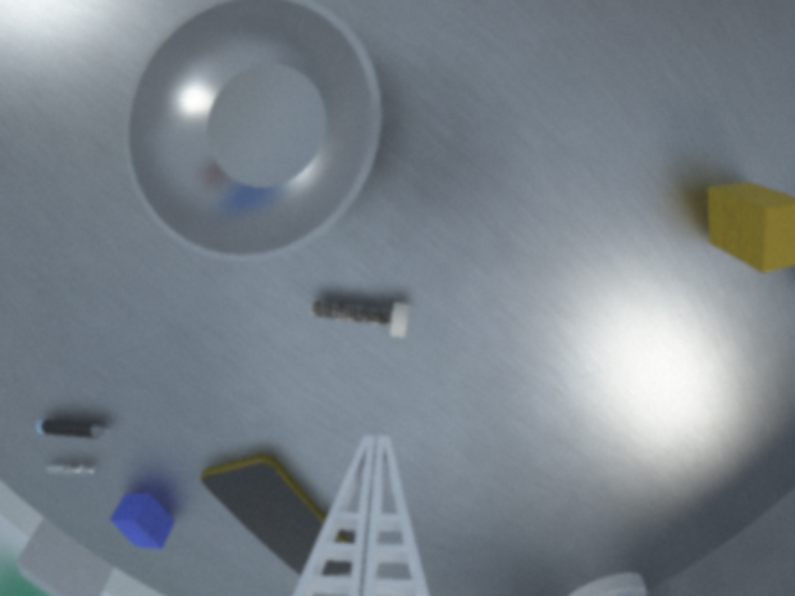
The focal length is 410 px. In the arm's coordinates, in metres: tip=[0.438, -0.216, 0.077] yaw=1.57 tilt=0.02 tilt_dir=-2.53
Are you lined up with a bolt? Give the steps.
Bolt: at (365, 316)
Going straight down, the gripper lands at: (392, 321)
Offset right in the picture ≈ -0.012 m
Offset up in the picture ≈ 0.000 m
Picture right, in the arm's axes = (cos(yaw), sin(yaw)) = (cos(1.57), sin(1.57)) = (0.001, 1.000)
Picture up, in the arm's axes = (-sin(yaw), cos(yaw)) = (-1.000, 0.001)
Move = offset right × picture right + offset up × picture up = -0.012 × (0.001, 1.000) + 0.000 × (-1.000, 0.001) = (0.000, -0.012) m
New position = tip + move = (0.438, -0.216) + (0.000, -0.012) = (0.438, -0.228) m
Length of the move = √(0.000² + (-0.012)²) = 0.012 m
Lined up (within 0.02 m)? 0.012 < 0.02, so yes
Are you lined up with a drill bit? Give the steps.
Drill bit: at (71, 469)
Going straight down, the gripper lands at: (392, 321)
Offset right in the picture ≈ -0.291 m
Offset up in the picture ≈ -0.144 m
Picture right, in the arm's axes = (cos(yaw), sin(yaw)) = (cos(1.57), sin(1.57)) = (0.001, 1.000)
Picture up, in the arm's axes = (-sin(yaw), cos(yaw)) = (-1.000, 0.001)
Move = offset right × picture right + offset up × picture up = -0.291 × (0.001, 1.000) + (-0.144) × (-1.000, 0.001) = (0.144, -0.291) m
New position = tip + move = (0.438, -0.216) + (0.144, -0.291) = (0.582, -0.507) m
Length of the move = √(0.144² + (-0.291)²) = 0.325 m
Lined up (within 0.02 m)? 0.325 ≥ 0.02, so no
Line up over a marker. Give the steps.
Marker: at (71, 429)
Going straight down, the gripper lands at: (392, 321)
Offset right in the picture ≈ -0.249 m
Offset up in the picture ≈ -0.090 m
Picture right, in the arm's axes = (cos(yaw), sin(yaw)) = (cos(1.57), sin(1.57)) = (0.001, 1.000)
Picture up, in the arm's axes = (-sin(yaw), cos(yaw)) = (-1.000, 0.001)
Move = offset right × picture right + offset up × picture up = -0.249 × (0.001, 1.000) + (-0.090) × (-1.000, 0.001) = (0.090, -0.249) m
New position = tip + move = (0.438, -0.216) + (0.090, -0.249) = (0.528, -0.465) m
Length of the move = √(0.090² + (-0.249)²) = 0.265 m
Lined up already (within 0.02 m)? 0.265 ≥ 0.02, so no
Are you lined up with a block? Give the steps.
Block: at (758, 225)
Going straight down, the gripper lands at: (392, 321)
Offset right in the picture ≈ 0.156 m
Offset up in the picture ≈ 0.060 m
Picture right, in the arm's axes = (cos(yaw), sin(yaw)) = (cos(1.57), sin(1.57)) = (0.001, 1.000)
Picture up, in the arm's axes = (-sin(yaw), cos(yaw)) = (-1.000, 0.001)
Move = offset right × picture right + offset up × picture up = 0.156 × (0.001, 1.000) + 0.060 × (-1.000, 0.001) = (-0.060, 0.156) m
New position = tip + move = (0.438, -0.216) + (-0.060, 0.156) = (0.378, -0.060) m
Length of the move = √((-0.060)² + 0.156²) = 0.167 m
Lined up (within 0.02 m)? 0.167 ≥ 0.02, so no
